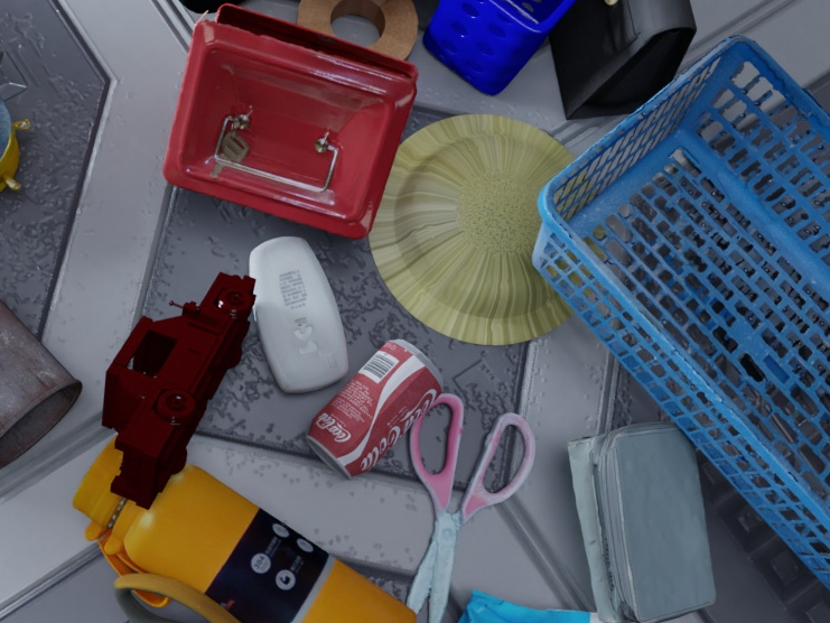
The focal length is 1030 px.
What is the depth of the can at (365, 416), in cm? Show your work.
Opposite edges: (424, 355), (324, 461)
Actual size ≈ 10.2 cm
Apparent size = √((424 - 324)² + (461 - 355)²) = 146 px
Depth = focal length × actual size / apparent size = 1030 × 10.2 / 146 = 72.0 cm
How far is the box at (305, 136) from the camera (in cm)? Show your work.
Opposite edges: (181, 83), (398, 149)
Actual size ≈ 16.3 cm
Apparent size = √((398 - 181)² + (149 - 83)²) = 227 px
Depth = focal length × actual size / apparent size = 1030 × 16.3 / 227 = 74.0 cm
